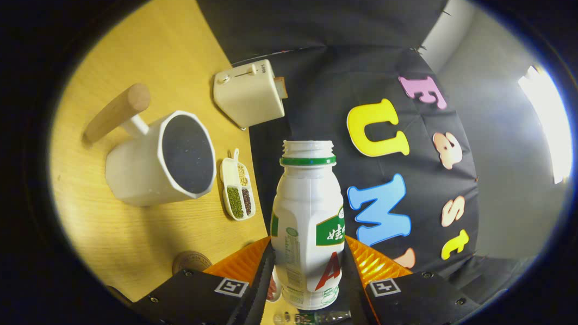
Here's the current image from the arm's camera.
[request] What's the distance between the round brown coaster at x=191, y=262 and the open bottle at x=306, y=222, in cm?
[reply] About 20.1 cm, straight-line.
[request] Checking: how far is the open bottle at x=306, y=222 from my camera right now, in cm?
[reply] Depth: 9.8 cm.
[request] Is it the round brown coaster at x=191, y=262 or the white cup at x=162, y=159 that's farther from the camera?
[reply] The round brown coaster is deeper.
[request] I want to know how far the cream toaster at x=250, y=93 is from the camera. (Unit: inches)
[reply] About 16.1 in.
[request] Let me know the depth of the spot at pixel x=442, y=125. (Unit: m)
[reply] That's 0.657 m.
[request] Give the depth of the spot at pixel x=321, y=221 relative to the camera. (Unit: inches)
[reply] Somewhere near 3.9 in.
